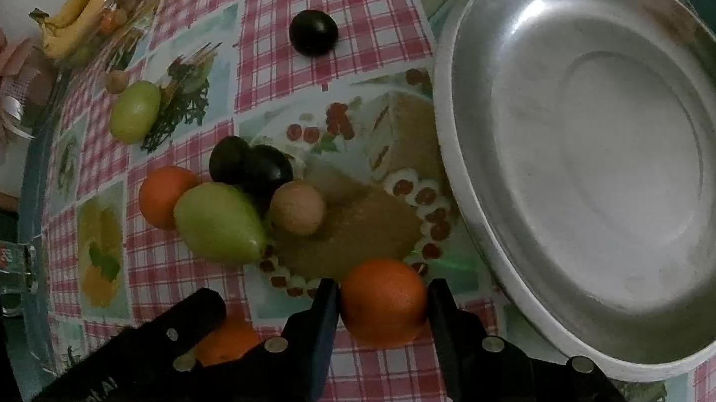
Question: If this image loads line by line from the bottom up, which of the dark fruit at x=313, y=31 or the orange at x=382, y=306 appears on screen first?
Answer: the orange

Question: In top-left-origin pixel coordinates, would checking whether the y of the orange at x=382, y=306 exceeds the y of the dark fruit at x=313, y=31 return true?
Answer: yes

